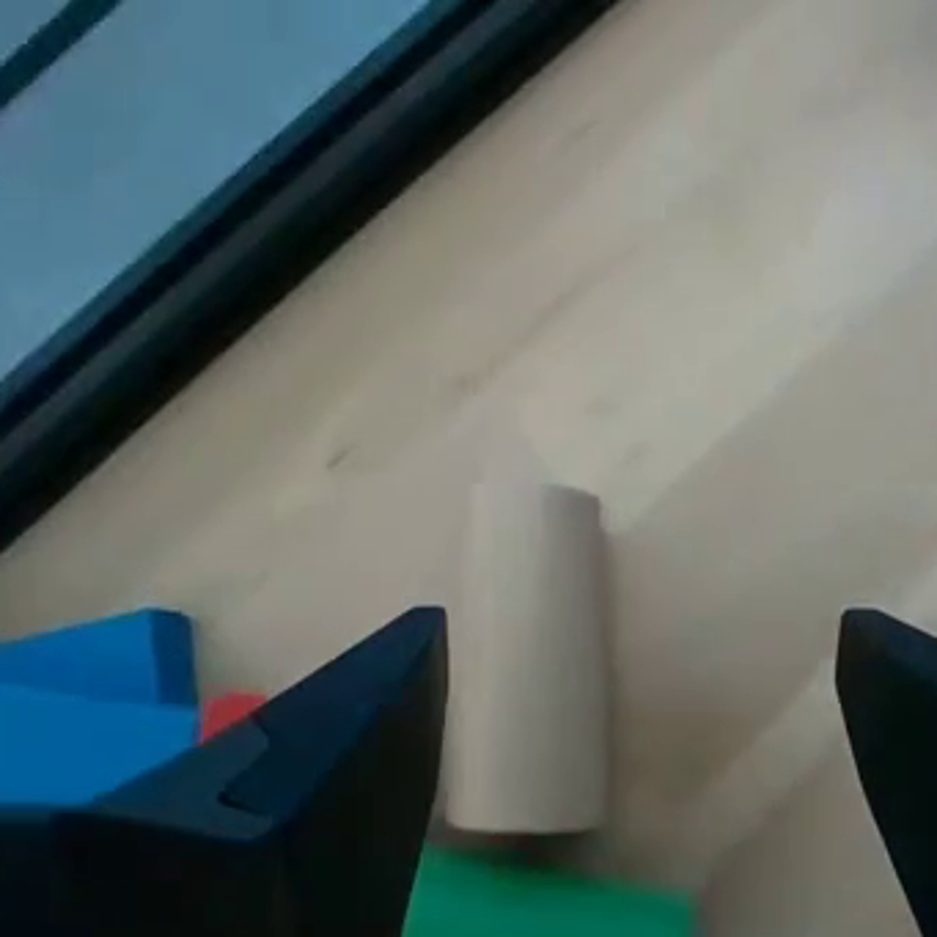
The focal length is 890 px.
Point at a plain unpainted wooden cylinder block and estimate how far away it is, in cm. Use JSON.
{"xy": [528, 616], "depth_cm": 15.6}
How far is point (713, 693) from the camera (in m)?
0.176
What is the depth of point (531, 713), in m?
0.154
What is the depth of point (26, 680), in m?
0.184
